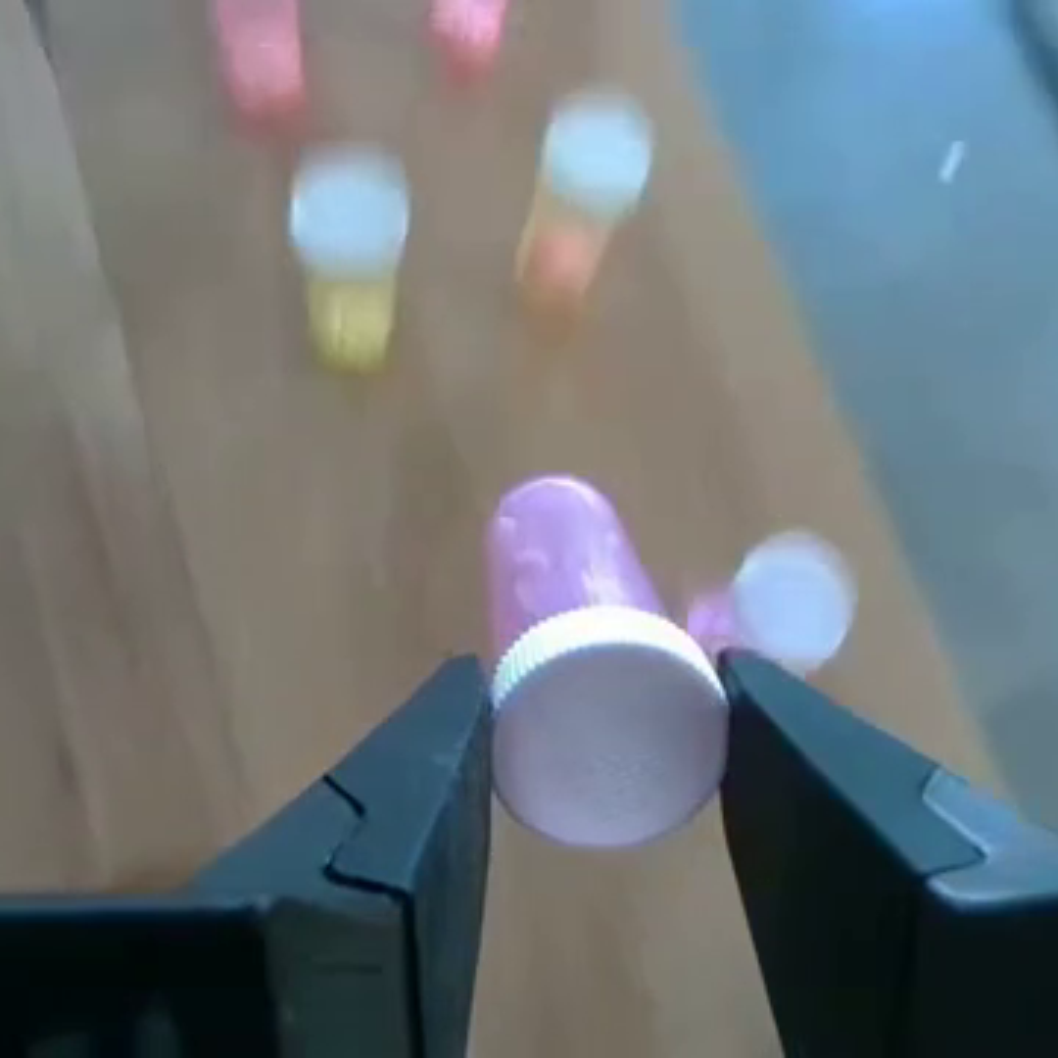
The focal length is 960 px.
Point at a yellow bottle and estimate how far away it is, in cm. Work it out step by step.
Pixel: (351, 263)
Endpoints: (298, 258), (401, 258)
Size in the image = 401 - 298 = 103 px
Physical size ≈ 2.3 cm
Depth = focal length × physical size / size in the image = 960 × 2.3 / 103 = 21.4 cm
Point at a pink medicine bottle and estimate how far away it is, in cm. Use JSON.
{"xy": [583, 671], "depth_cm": 9.5}
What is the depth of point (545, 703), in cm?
9.6
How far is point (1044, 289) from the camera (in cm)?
152.1
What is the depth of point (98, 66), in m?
0.284
